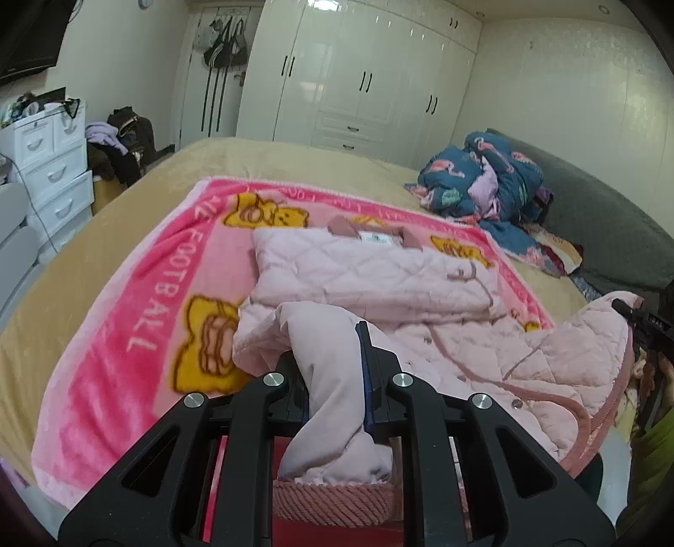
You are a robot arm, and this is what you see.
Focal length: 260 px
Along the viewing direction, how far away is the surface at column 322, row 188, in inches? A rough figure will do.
about 38 in

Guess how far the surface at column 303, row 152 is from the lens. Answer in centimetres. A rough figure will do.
about 143 cm

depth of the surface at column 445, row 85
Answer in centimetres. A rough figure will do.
about 224 cm

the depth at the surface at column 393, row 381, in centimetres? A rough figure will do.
about 8 cm

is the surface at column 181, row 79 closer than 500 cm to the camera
yes

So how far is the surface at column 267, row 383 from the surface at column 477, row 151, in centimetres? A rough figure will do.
about 162 cm

